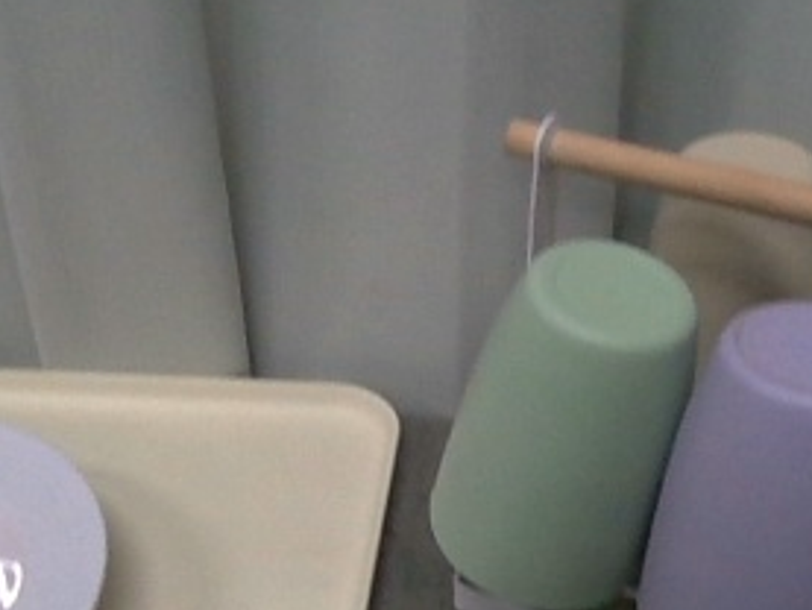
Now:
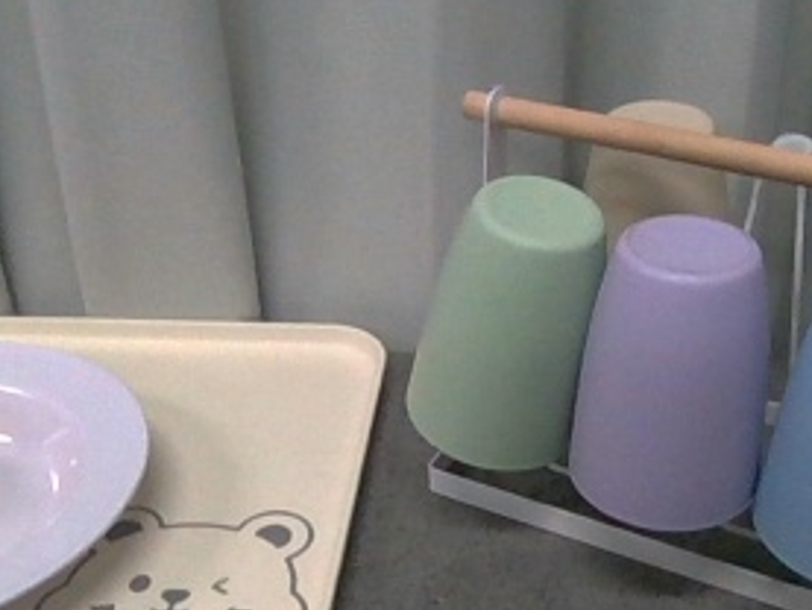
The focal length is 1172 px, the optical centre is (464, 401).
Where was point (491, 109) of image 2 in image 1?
[542, 146]
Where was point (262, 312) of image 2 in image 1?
[251, 365]
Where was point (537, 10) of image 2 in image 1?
[592, 14]
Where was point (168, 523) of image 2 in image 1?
out of view
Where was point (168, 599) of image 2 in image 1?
out of view
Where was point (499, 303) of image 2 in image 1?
[557, 413]
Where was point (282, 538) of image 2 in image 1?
out of view
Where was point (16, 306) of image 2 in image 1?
out of view
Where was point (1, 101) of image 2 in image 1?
out of view
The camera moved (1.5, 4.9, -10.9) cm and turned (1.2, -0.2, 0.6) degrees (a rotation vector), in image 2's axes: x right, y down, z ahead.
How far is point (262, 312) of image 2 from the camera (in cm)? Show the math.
Same point in image 1: (251, 365)
Lens distortion: small
With the camera's turn undone = (251, 365) rotated by (-1.2, 0.2, -0.6) degrees = (255, 392)
Disparity in y = 392 - 312 = 80 px
Pixels from centre = 392 - 401 = -9 px
Depth = (focal length * move down - pixels from centre * move ahead) / disparity = (1172 * 4.9 - (-9) * (-10.9)) / 80 = (5742.8 - 98.1) / 80 = 5644.7 / 80 = 70.6 cm
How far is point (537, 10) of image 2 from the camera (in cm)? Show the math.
Same point in image 1: (592, 14)
Lens distortion: small
With the camera's turn undone = (592, 14) rotated by (-1.2, 0.2, -0.6) degrees = (591, 40)
Disparity in x = 591 - 537 = 54 px
Pixels from centre = 591 - 464 = 127 px
Depth = (focal length * move right - pixels from centre * move ahead) / disparity = (1172 * 1.5 - 127 * (-10.9)) / 54 = (1758 - (-1384.3)) / 54 = 3142.3 / 54 = 58.2 cm
